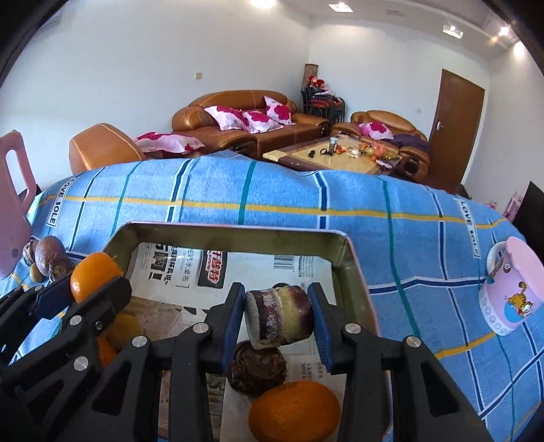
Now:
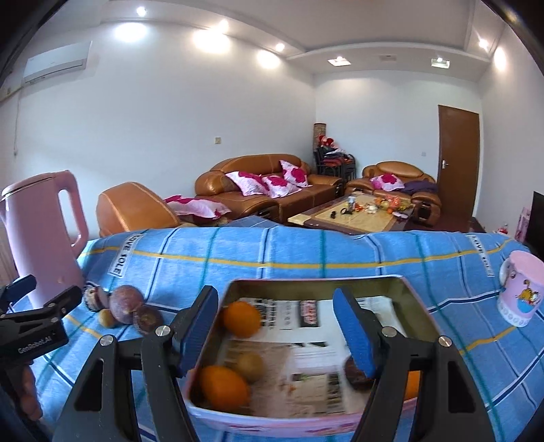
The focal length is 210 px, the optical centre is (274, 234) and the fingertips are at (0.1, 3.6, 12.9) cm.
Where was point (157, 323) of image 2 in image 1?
[66, 274]
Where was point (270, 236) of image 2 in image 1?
[188, 168]
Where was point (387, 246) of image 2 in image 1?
[340, 189]
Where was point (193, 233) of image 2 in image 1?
[116, 170]
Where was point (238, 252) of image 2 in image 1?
[151, 188]
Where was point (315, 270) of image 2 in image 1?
[232, 212]
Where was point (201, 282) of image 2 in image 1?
[113, 225]
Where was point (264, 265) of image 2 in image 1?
[174, 203]
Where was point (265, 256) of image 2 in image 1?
[177, 193]
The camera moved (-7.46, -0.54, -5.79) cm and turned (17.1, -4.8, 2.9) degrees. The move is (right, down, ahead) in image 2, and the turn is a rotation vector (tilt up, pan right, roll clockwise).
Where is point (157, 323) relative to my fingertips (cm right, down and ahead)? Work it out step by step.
Match in image 1: (66, 274)
Lens distortion: too large to triangulate
Depth by eye ≈ 18.7 cm
Right of the camera ≈ -12.7 cm
Down from the camera ≈ 9.7 cm
Offset = (right, down, depth) - fingertips = (-12.7, 9.7, 18.7) - (0.1, 3.6, 12.9) = (-12.8, 6.1, 5.8) cm
Would closing now pinch that exact spot? no
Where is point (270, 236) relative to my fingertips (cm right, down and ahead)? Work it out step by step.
Match in image 1: (188, 168)
Lens distortion: too large to triangulate
Depth by eye ≈ 29.0 cm
Right of the camera = (x - centre x) · depth / focal length = (270 - 274) · 29.0 / 210 = -0.6 cm
Down from the camera = (y - centre y) · depth / focal length = (236 - 234) · 29.0 / 210 = 0.3 cm
Offset = (right, down, depth) - fingertips = (-0.6, 0.3, 29.0) - (0.1, 3.6, 12.9) = (-0.7, -3.3, 16.1) cm
Would closing now pinch that exact spot? no
